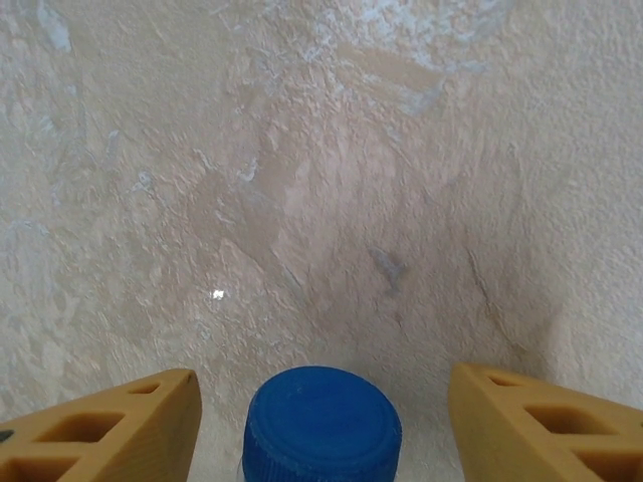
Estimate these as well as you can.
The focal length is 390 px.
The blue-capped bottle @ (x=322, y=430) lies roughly 20 mm from the fingertips.
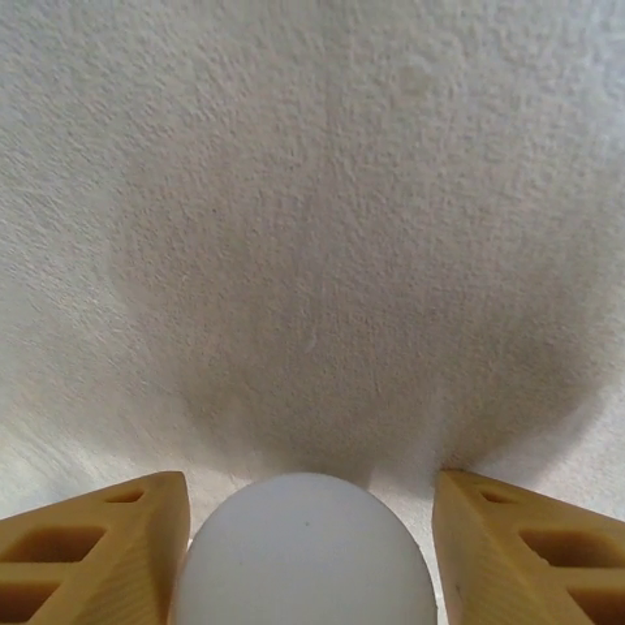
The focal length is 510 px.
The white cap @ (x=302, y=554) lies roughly 25 mm from the fingertips.
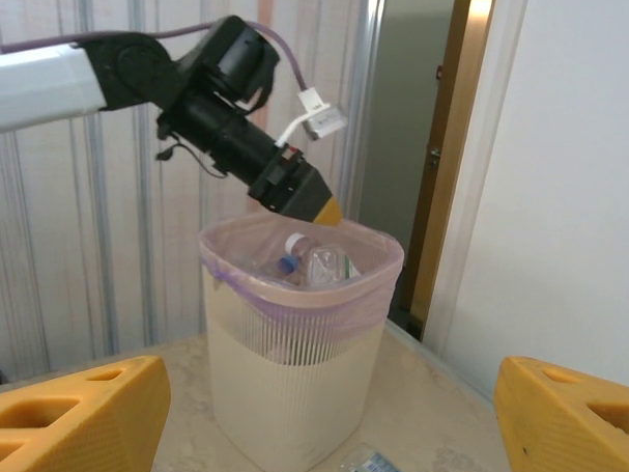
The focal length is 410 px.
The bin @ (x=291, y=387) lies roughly 438 mm from the fingertips.
